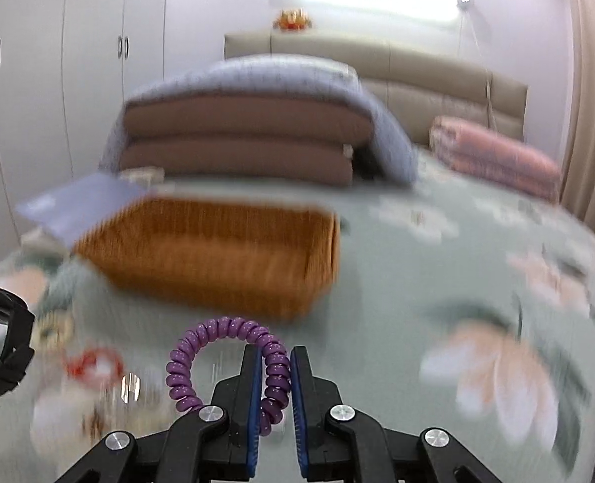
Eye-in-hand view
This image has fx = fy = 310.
(1) Which is the more faraway one, pixel (180, 222) or pixel (76, 90)?
Solution: Pixel (76, 90)
(2) How far away from the viewer does pixel (373, 253) sit?
Solution: 43.7 centimeters
(3) Estimate the camera's range to pixel (262, 49).
Solution: 149.5 centimeters
(4) Out of pixel (94, 219) and pixel (326, 228), which one is the farther away?
Solution: Pixel (94, 219)
(5) How far back from the lens is pixel (39, 145)?
Solution: 90.2 centimeters
(6) How much is the distance from pixel (39, 145) to pixel (180, 222)?
Solution: 110.4 centimeters
(7) Could you work out the distance between pixel (326, 228) and pixel (76, 90)?
Solution: 145.2 centimeters
